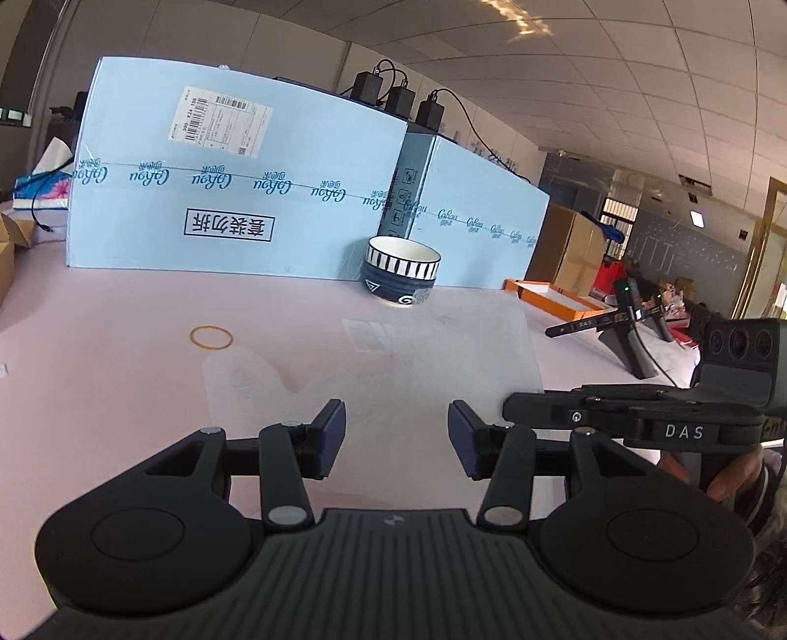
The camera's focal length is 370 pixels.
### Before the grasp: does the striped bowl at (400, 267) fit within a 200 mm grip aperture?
yes

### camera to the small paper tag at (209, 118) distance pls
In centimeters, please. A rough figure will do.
Estimated at 38 cm.

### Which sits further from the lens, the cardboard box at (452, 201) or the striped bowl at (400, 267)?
It would be the cardboard box.

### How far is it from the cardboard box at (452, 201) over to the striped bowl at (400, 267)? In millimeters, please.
roughly 248 mm

